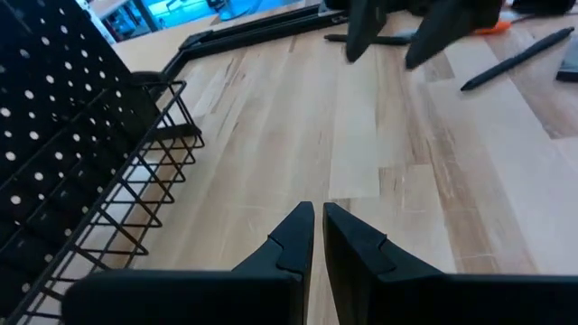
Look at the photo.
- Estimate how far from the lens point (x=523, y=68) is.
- ~294 mm
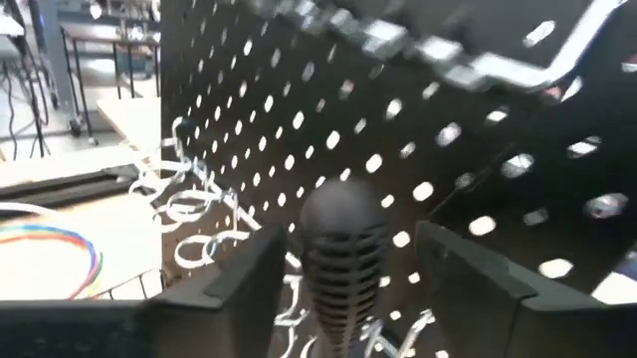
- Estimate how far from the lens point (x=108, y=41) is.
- ~2146 mm
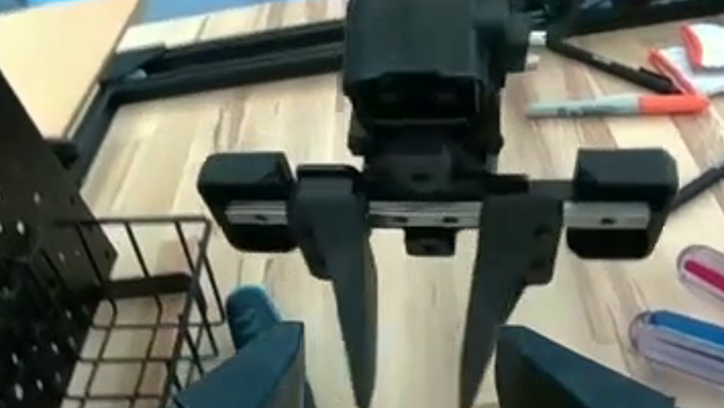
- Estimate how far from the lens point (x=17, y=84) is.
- ~785 mm
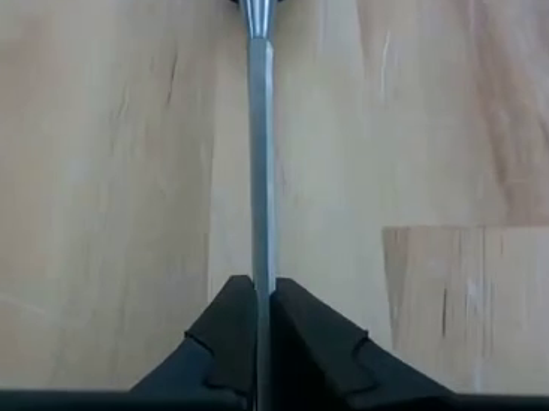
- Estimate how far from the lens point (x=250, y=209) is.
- ~128 mm
